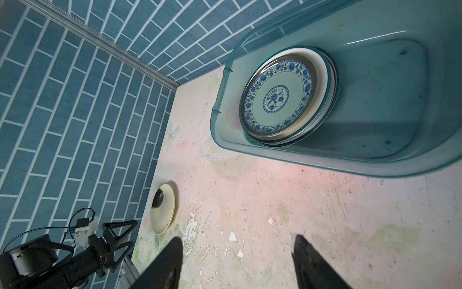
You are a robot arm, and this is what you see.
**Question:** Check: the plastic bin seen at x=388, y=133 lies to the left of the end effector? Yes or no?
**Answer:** no

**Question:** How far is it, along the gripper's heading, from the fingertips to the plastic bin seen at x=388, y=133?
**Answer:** 15.2 centimeters.

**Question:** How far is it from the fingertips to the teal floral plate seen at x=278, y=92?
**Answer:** Something like 28.2 centimeters.

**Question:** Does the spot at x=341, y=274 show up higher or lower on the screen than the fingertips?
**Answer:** In the photo, the spot at x=341, y=274 appears lower than the fingertips.

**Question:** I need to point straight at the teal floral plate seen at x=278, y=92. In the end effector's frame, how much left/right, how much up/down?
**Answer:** It's 8.6 centimeters right and 3.9 centimeters up in the gripper's frame.

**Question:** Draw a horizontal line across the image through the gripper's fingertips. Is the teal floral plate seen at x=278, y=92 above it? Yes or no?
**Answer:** Yes.

